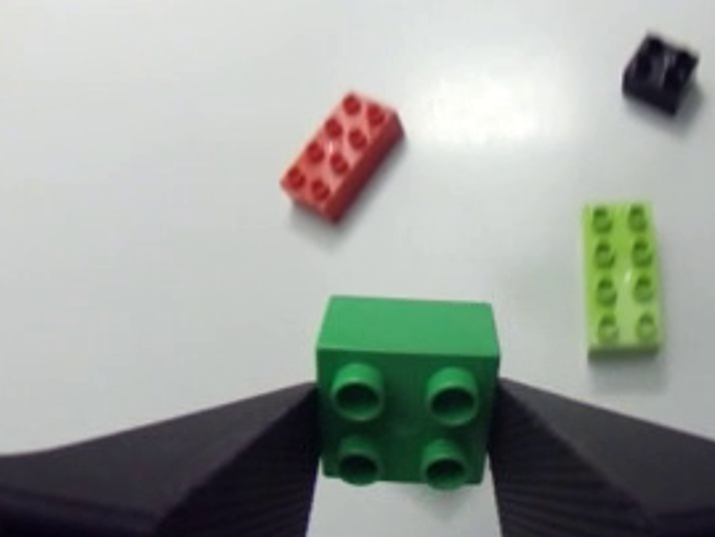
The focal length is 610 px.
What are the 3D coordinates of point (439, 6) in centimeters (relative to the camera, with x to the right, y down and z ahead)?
(4.9, -15.8, 34.0)

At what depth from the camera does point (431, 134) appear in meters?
0.31

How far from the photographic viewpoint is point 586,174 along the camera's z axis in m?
0.27

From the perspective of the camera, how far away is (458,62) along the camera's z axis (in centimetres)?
31.9

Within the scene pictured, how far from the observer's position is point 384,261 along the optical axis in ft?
0.95

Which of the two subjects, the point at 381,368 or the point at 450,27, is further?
the point at 450,27

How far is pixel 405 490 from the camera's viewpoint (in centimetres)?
24.7

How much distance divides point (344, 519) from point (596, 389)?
0.12 metres

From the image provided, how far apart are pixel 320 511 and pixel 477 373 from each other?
0.18 meters

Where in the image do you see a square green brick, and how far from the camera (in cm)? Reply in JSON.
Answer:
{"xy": [408, 392], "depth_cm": 10.2}

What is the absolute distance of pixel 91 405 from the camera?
0.31m

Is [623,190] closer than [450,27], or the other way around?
[623,190]

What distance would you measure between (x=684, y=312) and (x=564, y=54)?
154 mm

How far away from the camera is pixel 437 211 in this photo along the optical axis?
291 mm

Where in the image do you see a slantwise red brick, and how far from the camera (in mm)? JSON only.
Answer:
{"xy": [341, 155], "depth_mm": 291}

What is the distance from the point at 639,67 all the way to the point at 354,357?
9.40 inches

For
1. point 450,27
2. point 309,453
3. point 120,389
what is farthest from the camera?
point 450,27

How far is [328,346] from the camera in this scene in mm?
101

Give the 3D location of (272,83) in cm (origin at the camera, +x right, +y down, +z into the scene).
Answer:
(-5.3, -11.2, 35.6)
